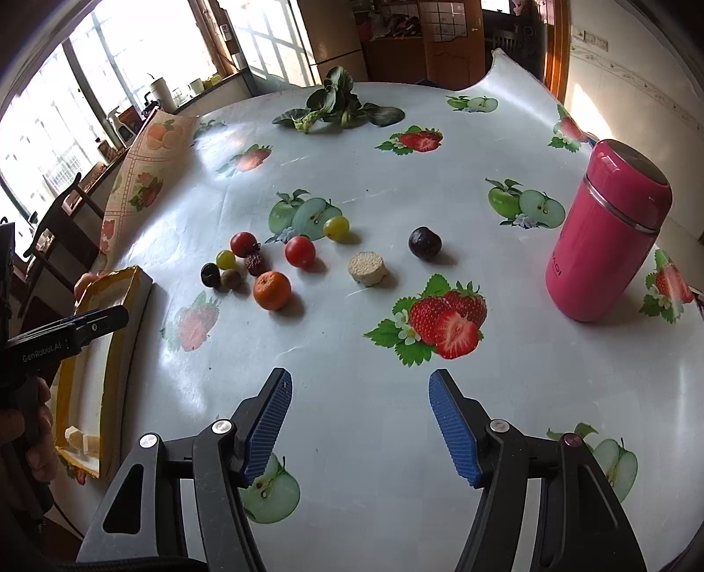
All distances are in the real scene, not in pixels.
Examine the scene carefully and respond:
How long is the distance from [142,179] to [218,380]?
490 mm

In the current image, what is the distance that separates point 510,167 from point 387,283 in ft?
0.733

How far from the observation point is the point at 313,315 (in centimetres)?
23.0

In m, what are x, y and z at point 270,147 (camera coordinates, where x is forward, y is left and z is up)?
(0.359, 0.140, 0.244)

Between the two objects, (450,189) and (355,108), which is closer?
(450,189)

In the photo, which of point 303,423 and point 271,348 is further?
point 271,348

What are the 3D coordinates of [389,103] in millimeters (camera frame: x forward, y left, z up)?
(368, -51, 339)

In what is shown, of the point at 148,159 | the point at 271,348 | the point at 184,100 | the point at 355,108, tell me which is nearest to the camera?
the point at 271,348

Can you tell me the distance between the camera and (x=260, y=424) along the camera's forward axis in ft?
0.257

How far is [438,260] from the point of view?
229 mm

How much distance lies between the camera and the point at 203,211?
1.101 feet

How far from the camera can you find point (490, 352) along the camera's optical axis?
0.176 meters

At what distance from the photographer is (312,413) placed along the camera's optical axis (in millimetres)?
183

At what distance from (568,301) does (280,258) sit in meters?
0.271

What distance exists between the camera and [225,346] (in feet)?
0.768

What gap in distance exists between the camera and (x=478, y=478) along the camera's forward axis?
6.0 cm

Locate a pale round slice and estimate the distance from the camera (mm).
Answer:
(366, 269), 222 mm

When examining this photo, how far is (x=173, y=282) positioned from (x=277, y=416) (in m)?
0.304

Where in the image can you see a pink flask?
[610, 233]
